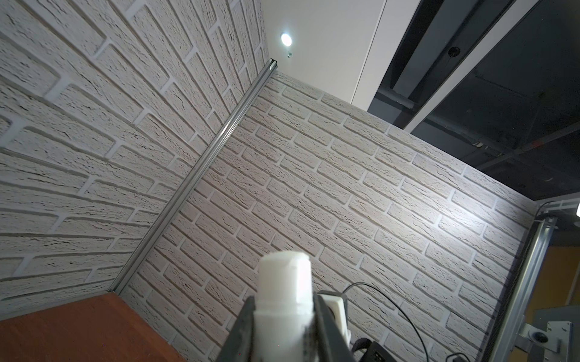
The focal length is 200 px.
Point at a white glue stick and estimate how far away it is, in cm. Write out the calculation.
Location: (285, 341)
Endpoints: (255, 306), (313, 306)
Span in the image = 313 - 255 = 58 px
True span ≈ 2.2 cm
Depth = focal length × true span / span in the image = 200 × 2.2 / 58 = 7.6 cm
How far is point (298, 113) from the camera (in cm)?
76.7
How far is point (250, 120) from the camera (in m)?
0.79
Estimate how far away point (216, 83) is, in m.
0.63
